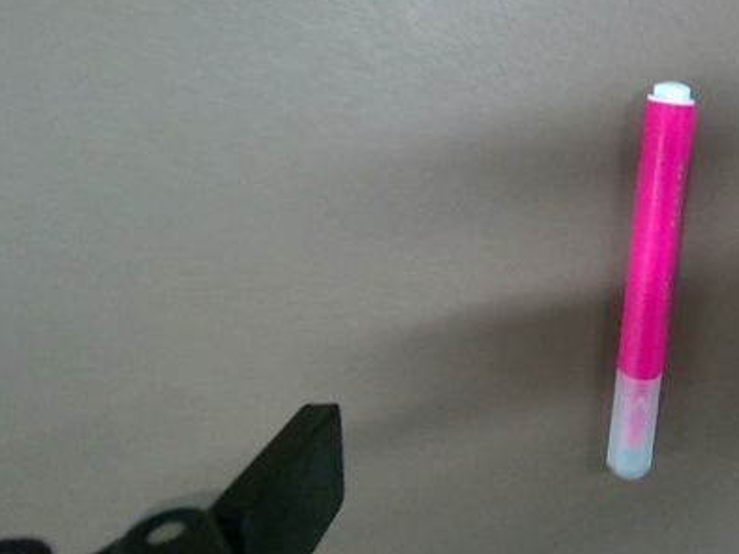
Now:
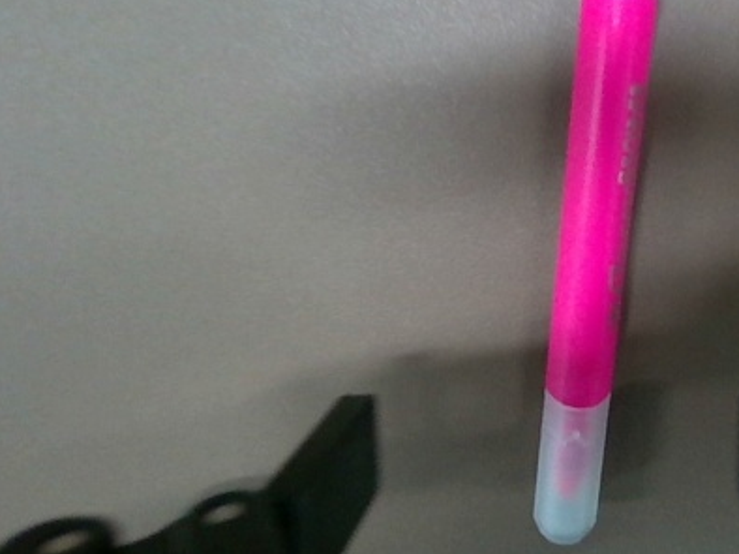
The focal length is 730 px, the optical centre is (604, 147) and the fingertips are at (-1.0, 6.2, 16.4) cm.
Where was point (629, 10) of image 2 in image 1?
[678, 116]
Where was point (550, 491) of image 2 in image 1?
[620, 441]
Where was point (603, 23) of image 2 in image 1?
[660, 124]
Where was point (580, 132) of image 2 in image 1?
[644, 200]
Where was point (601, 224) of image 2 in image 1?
[659, 260]
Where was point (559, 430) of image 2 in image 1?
[627, 396]
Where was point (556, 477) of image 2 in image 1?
[624, 432]
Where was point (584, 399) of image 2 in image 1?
[646, 374]
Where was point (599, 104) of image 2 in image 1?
[658, 178]
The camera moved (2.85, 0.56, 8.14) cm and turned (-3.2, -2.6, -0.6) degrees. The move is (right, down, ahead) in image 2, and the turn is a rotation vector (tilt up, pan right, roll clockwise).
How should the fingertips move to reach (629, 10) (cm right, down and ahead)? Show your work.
In image 1: (678, 116)
Lens distortion: small
With the camera's turn undone = (678, 116) rotated by (3.2, 2.6, 0.6) degrees = (713, 76)
Disparity in x = 713 - 629 = 84 px
Pixels from centre = 713 - 604 = 109 px
Depth = (focal length * move right - pixels from centre * move ahead) / disparity = (730 * 2.85 - 109 * 8.14) / 84 = (2080.5 - 887.26) / 84 = 1193.24 / 84 = 14.2 cm
Right of the camera = (x - centre x) * depth / focal length = (629 - 604) * 14.2 / 730 = 0.5 cm
Down from the camera = (y - centre y) * depth / focal length = (10 - 147) * 14.2 / 730 = -2.7 cm
From the fingertips = (right, down, depth) - fingertips = (0.5, -2.7, 14.2) - (-1.0, 6.2, 16.4) = (1.5, -8.9, -2.2) cm
Between the fingers? no
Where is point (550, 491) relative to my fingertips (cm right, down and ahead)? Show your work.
In image 1: (620, 441)
Lens distortion: small
With the camera's turn undone = (620, 441) rotated by (3.2, 2.6, 0.6) degrees = (650, 395)
Disparity in x = 650 - 550 = 100 px
Pixels from centre = 650 - 604 = 46 px
Depth = (focal length * move right - pixels from centre * move ahead) / disparity = (730 * 2.85 - 46 * 8.14) / 100 = (2080.5 - 374.44) / 100 = 1706.06 / 100 = 17.1 cm
Right of the camera = (x - centre x) * depth / focal length = (550 - 604) * 17.1 / 730 = -1.3 cm
Down from the camera = (y - centre y) * depth / focal length = (491 - 147) * 17.1 / 730 = 8.1 cm
From the fingertips = (right, down, depth) - fingertips = (-1.3, 8.1, 17.1) - (-1.0, 6.2, 16.4) = (-0.3, 1.9, 0.7) cm
Between the fingers? no
